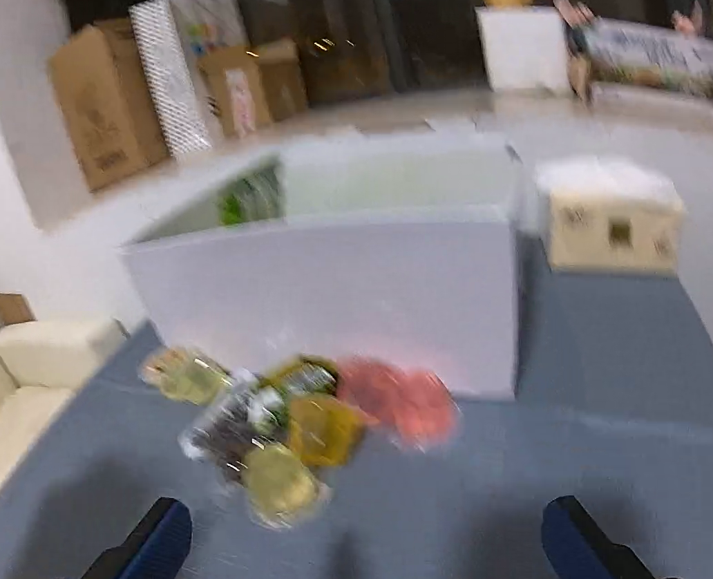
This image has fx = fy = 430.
distance camera to the spot at (x=137, y=84): 77.6 centimetres
small cardboard box (x, y): (x=612, y=227)
